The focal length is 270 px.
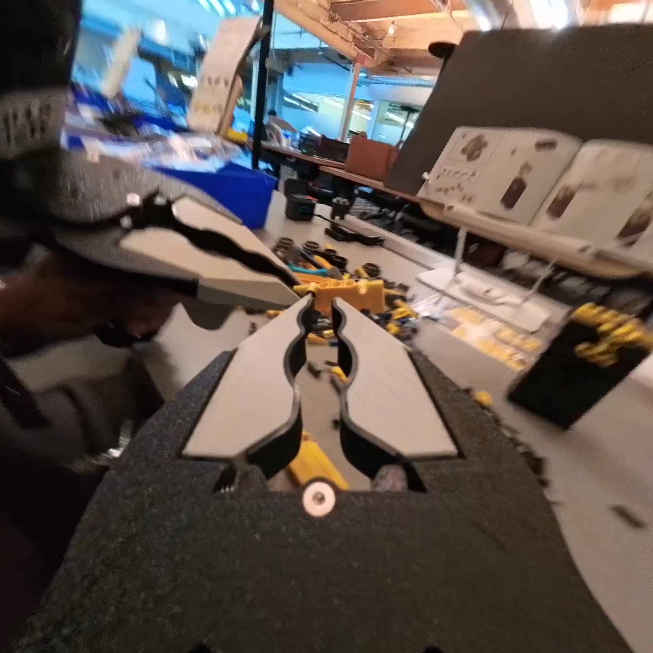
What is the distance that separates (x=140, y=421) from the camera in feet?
0.87

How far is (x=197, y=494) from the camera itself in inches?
2.23

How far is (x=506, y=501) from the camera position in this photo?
0.182ft

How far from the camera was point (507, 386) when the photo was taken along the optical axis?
310mm

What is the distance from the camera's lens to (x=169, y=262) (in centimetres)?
14.1

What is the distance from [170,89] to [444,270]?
19.324 ft

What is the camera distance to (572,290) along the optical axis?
3628mm

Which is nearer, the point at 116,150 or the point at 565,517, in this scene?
the point at 565,517

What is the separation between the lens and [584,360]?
0.777 ft

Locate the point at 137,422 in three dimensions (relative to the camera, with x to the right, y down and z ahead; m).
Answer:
(-0.182, 0.093, 0.265)

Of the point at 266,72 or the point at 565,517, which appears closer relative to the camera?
the point at 565,517

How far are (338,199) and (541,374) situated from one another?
73.4 cm

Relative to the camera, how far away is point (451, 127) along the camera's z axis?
48.0 cm

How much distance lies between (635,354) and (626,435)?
0.13m

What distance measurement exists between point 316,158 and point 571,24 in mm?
2305

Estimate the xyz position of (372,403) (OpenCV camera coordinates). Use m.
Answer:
(0.013, 0.022, 0.077)

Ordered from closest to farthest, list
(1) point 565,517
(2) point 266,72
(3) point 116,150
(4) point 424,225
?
1. (1) point 565,517
2. (3) point 116,150
3. (2) point 266,72
4. (4) point 424,225
